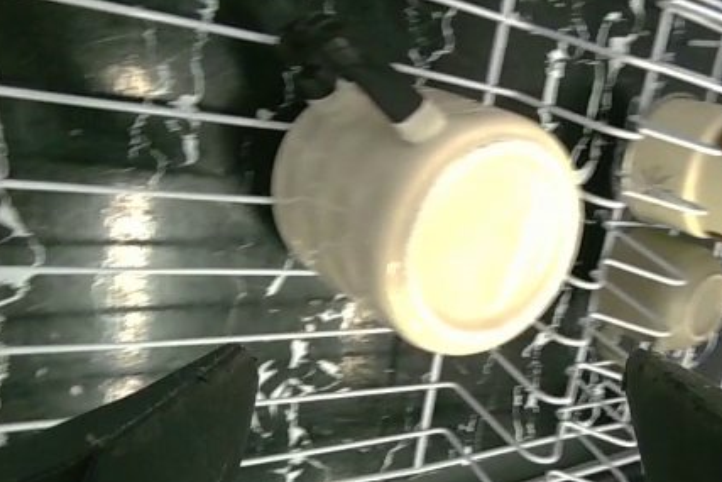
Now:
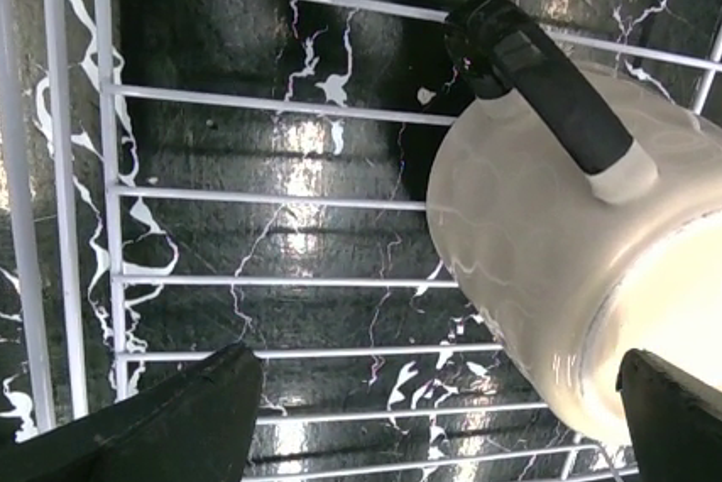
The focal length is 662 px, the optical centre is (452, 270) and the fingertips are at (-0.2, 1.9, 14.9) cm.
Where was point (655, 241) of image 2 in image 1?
[447, 164]
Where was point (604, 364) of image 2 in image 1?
[425, 274]
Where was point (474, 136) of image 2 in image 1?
[308, 132]
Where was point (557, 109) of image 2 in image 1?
[369, 79]
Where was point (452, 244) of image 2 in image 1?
[297, 222]
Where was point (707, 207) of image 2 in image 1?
[482, 141]
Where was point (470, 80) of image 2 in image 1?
[302, 82]
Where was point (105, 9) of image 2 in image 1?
out of view
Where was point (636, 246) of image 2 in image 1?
[434, 169]
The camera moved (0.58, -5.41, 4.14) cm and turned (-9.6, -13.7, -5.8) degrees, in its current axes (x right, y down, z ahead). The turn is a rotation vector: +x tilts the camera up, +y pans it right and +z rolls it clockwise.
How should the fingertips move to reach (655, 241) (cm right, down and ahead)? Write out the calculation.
In image 1: (447, 164)
Lens distortion: small
Without the rotation = (447, 164) rotated by (9.6, 13.7, 5.8) degrees = (629, 49)
Shift in y = 49 - 241 = -192 px
Pixels from centre = 49 - 270 = -221 px
Depth = (focal length × move down - pixels from centre × move ahead) / shift = (662 × (-5.41) - (-221) × 4.14) / (-192) = (-3581.42 - (-914.94)) / (-192) = -2666.48 / (-192) = 13.9 cm
Right of the camera = (x - centre x) × depth / focal length = (655 - 452) × 13.9 / 662 = 4.3 cm
Down from the camera = (y - centre y) × depth / focal length = (241 - 270) × 13.9 / 662 = -0.6 cm
From the fingertips = (right, down, depth) - fingertips = (4.3, -0.6, 13.9) - (-0.2, 1.9, 14.9) = (4.5, -2.5, -1.0) cm
Would the fingertips close on that exact spot? no
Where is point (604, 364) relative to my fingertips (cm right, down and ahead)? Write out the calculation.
In image 1: (425, 274)
Lens distortion: small
Without the rotation = (425, 274) rotated by (9.6, 13.7, 5.8) degrees = (591, 166)
Shift in y = 166 - 364 = -198 px
Pixels from centre = 166 - 270 = -104 px
Depth = (focal length × move down - pixels from centre × move ahead) / shift = (662 × (-5.41) - (-104) × 4.14) / (-198) = (-3581.42 - (-430.56)) / (-198) = -3150.86 / (-198) = 15.9 cm
Right of the camera = (x - centre x) × depth / focal length = (604 - 452) × 15.9 / 662 = 3.7 cm
Down from the camera = (y - centre y) × depth / focal length = (364 - 270) × 15.9 / 662 = 2.3 cm
From the fingertips = (right, down, depth) - fingertips = (3.7, 2.3, 15.9) - (-0.2, 1.9, 14.9) = (3.9, 0.4, 1.0) cm
Would the fingertips close on that exact spot? maybe
